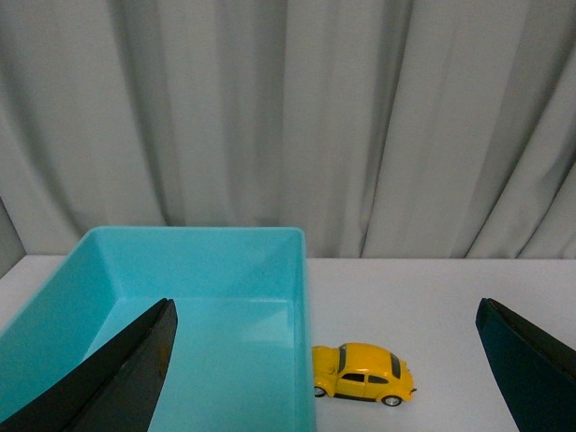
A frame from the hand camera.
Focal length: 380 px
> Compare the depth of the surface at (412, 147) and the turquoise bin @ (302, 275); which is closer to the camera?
turquoise bin @ (302, 275)
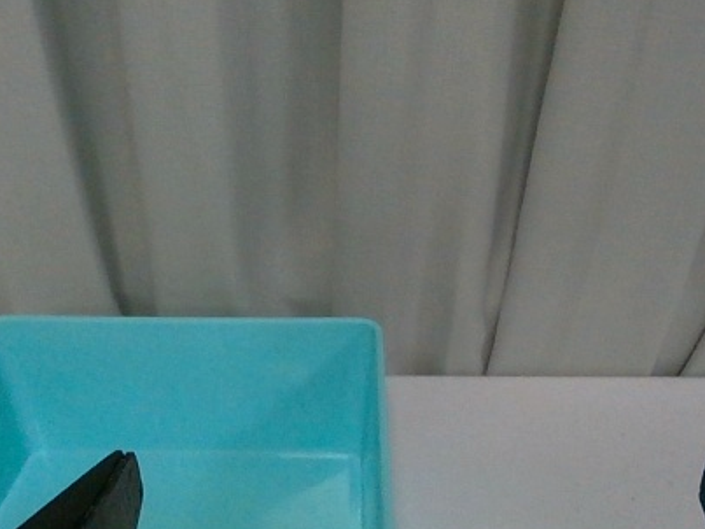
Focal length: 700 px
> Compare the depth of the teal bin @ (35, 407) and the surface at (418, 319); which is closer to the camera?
teal bin @ (35, 407)
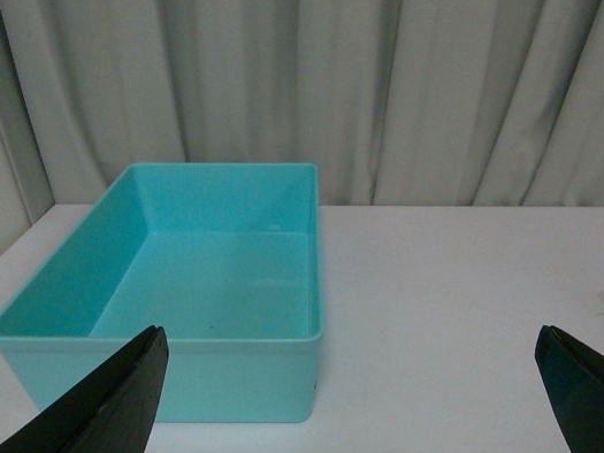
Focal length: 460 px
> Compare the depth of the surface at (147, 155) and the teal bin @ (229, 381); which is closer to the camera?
teal bin @ (229, 381)
